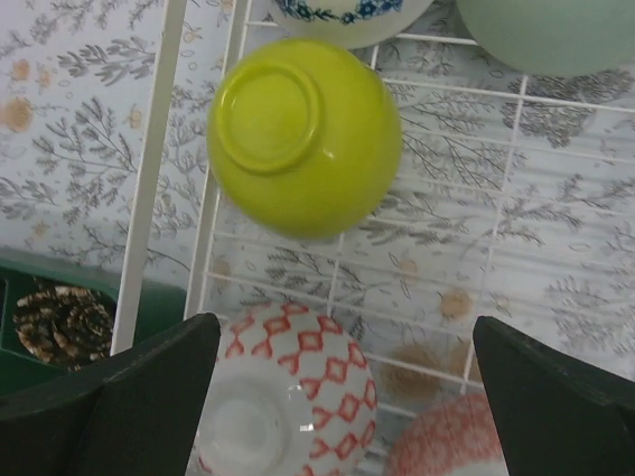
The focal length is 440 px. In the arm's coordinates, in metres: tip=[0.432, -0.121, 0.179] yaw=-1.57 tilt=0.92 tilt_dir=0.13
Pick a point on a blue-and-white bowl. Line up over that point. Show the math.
Blue-and-white bowl: at (344, 22)
Spot straight below the gripper: (387, 306)
Gap right in the picture ≈ -0.015 m
Gap up in the picture ≈ 0.154 m
Picture right, in the arm's axes = (cos(yaw), sin(yaw)) = (cos(-1.57), sin(-1.57)) = (0.001, -1.000)
Picture up, in the arm's axes = (-sin(yaw), cos(yaw)) = (1.000, 0.001)
Move = gap right × picture right + gap up × picture up = -0.015 × (0.001, -1.000) + 0.154 × (1.000, 0.001) = (0.154, 0.015) m
Goal = tip + move = (0.432, -0.121) + (0.154, 0.015) = (0.586, -0.106) m
Distance to move = √(0.154² + 0.015²) = 0.155 m
Lined up already (within 0.02 m)? 0.155 ≥ 0.02, so no
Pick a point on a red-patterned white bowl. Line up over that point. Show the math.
Red-patterned white bowl: at (287, 425)
Spot straight below the gripper: (387, 306)
Gap right in the picture ≈ -0.040 m
Gap up in the picture ≈ -0.053 m
Picture right, in the arm's axes = (cos(yaw), sin(yaw)) = (cos(-1.57), sin(-1.57)) = (0.001, -1.000)
Picture up, in the arm's axes = (-sin(yaw), cos(yaw)) = (1.000, 0.001)
Move = gap right × picture right + gap up × picture up = -0.040 × (0.001, -1.000) + (-0.053) × (1.000, 0.001) = (-0.053, 0.040) m
Goal = tip + move = (0.432, -0.121) + (-0.053, 0.040) = (0.379, -0.081) m
Distance to move = √((-0.053)² + 0.040²) = 0.066 m
Lined up already (within 0.02 m)? 0.066 ≥ 0.02, so no
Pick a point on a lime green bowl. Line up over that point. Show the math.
Lime green bowl: at (305, 140)
Spot straight below the gripper: (387, 306)
Gap right in the picture ≈ -0.026 m
Gap up in the picture ≈ 0.080 m
Picture right, in the arm's axes = (cos(yaw), sin(yaw)) = (cos(-1.57), sin(-1.57)) = (0.001, -1.000)
Picture up, in the arm's axes = (-sin(yaw), cos(yaw)) = (1.000, 0.001)
Move = gap right × picture right + gap up × picture up = -0.026 × (0.001, -1.000) + 0.080 × (1.000, 0.001) = (0.080, 0.026) m
Goal = tip + move = (0.432, -0.121) + (0.080, 0.026) = (0.512, -0.095) m
Distance to move = √(0.080² + 0.026²) = 0.084 m
Lined up already (within 0.02 m)? 0.084 ≥ 0.02, so no
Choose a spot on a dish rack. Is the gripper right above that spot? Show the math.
Dish rack: at (468, 257)
Spot straight below the gripper: (387, 306)
Gap right in the picture ≈ 0.053 m
Gap up in the picture ≈ 0.033 m
Picture right, in the arm's axes = (cos(yaw), sin(yaw)) = (cos(-1.57), sin(-1.57)) = (0.001, -1.000)
Picture up, in the arm's axes = (-sin(yaw), cos(yaw)) = (1.000, 0.001)
Move = gap right × picture right + gap up × picture up = 0.053 × (0.001, -1.000) + 0.033 × (1.000, 0.001) = (0.033, -0.053) m
Goal = tip + move = (0.432, -0.121) + (0.033, -0.053) = (0.465, -0.174) m
Distance to move = √(0.033² + (-0.053)²) = 0.062 m
Lined up (within 0.02 m)? 0.062 ≥ 0.02, so no
